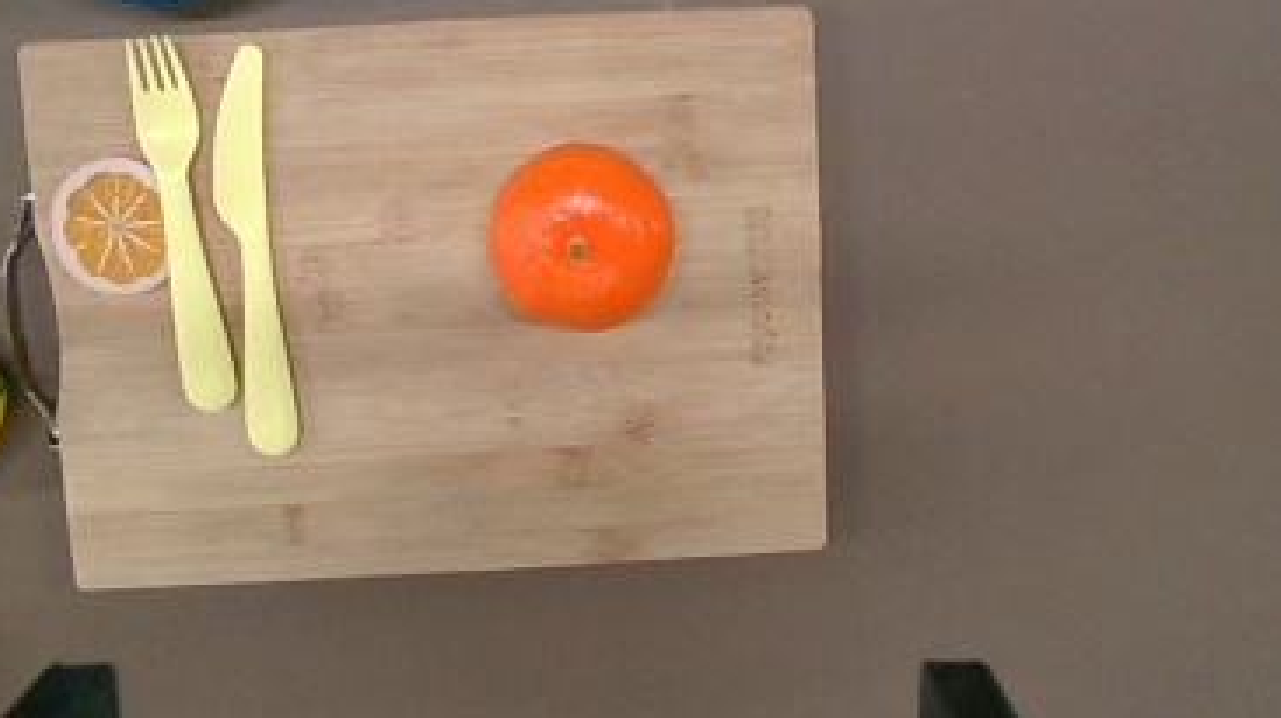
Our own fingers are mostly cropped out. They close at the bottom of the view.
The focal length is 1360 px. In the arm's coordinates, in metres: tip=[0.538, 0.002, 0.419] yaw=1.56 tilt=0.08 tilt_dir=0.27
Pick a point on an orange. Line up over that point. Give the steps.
Orange: at (579, 218)
Where the gripper would land: (562, 190)
Gap right in the image ≈ 0.006 m
Gap up in the image ≈ -0.010 m
Image right, in the arm's axes = (cos(yaw), sin(yaw)) = (cos(1.56), sin(1.56)) = (0.011, 1.000)
Image up, in the arm's axes = (-sin(yaw), cos(yaw)) = (-1.000, 0.011)
Move = gap right × image right + gap up × image up = 0.006 × (0.011, 1.000) + (-0.010) × (-1.000, 0.011) = (0.010, 0.006) m
New position = tip + move = (0.538, 0.002) + (0.010, 0.006) = (0.548, 0.008) m
Distance to move = √(0.010² + 0.006²) = 0.012 m
Already lined up (within 0.02 m)? 0.012 < 0.02, so yes
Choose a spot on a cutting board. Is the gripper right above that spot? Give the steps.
Cutting board: at (477, 436)
Where the gripper would land: (562, 190)
Gap right in the image ≈ -0.041 m
Gap up in the image ≈ -0.114 m
Image right, in the arm's axes = (cos(yaw), sin(yaw)) = (cos(1.56), sin(1.56)) = (0.011, 1.000)
Image up, in the arm's axes = (-sin(yaw), cos(yaw)) = (-1.000, 0.011)
Move = gap right × image right + gap up × image up = -0.041 × (0.011, 1.000) + (-0.114) × (-1.000, 0.011) = (0.114, -0.042) m
New position = tip + move = (0.538, 0.002) + (0.114, -0.042) = (0.652, -0.040) m
Distance to move = √(0.114² + (-0.042)²) = 0.121 m
Lined up (within 0.02 m)? 0.121 ≥ 0.02, so no
